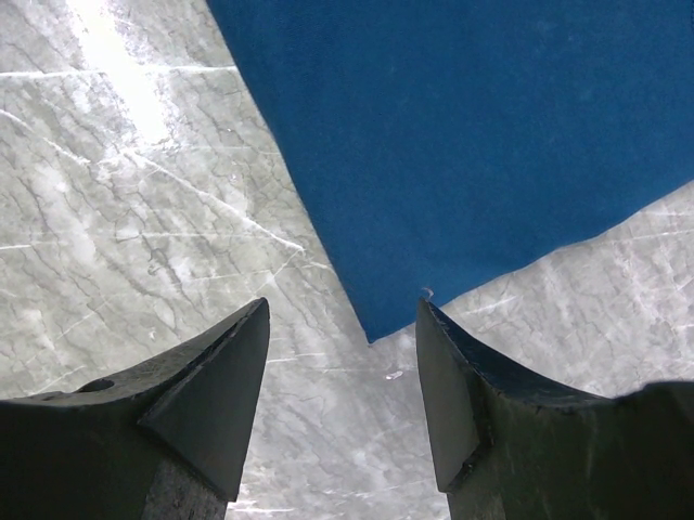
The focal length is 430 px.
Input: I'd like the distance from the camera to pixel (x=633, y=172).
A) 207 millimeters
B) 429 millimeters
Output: A
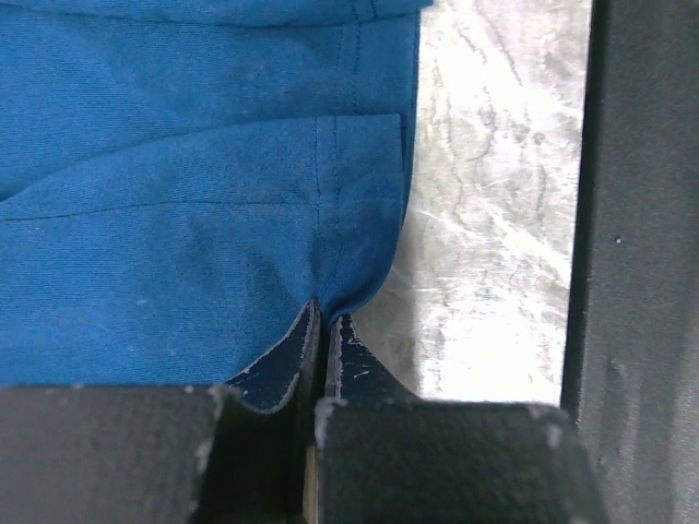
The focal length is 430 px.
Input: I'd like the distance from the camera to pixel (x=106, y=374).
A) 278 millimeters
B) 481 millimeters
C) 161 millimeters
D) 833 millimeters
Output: C
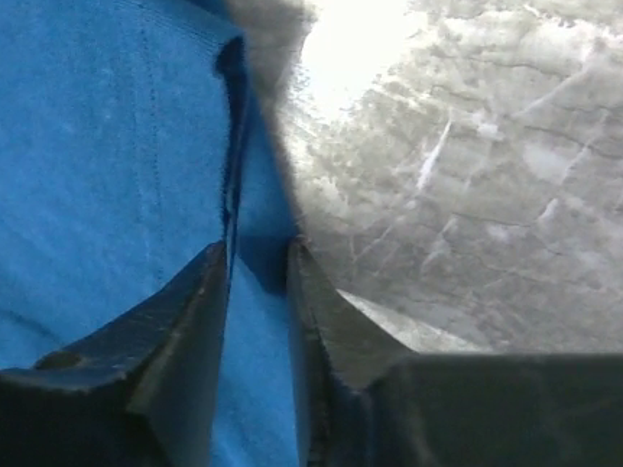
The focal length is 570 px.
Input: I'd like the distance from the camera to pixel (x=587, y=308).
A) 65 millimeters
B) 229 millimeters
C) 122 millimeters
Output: C
